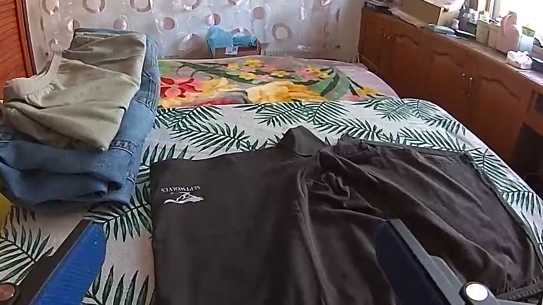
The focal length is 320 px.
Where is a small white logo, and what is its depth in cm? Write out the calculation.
Position in the image: (184, 197)
Endpoints: (165, 200), (196, 196)
Apparent size = √((196 - 165)² + (200 - 196)²) = 31 px
Physical size ≈ 3.3 cm
Depth = focal length × physical size / apparent size = 320 × 3.3 / 31 = 34.1 cm
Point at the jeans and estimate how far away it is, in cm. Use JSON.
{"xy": [42, 178], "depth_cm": 26.5}
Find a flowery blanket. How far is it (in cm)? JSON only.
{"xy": [248, 78], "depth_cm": 130.5}
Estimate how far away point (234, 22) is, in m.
2.079
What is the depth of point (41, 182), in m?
0.265
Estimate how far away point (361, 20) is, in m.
2.130
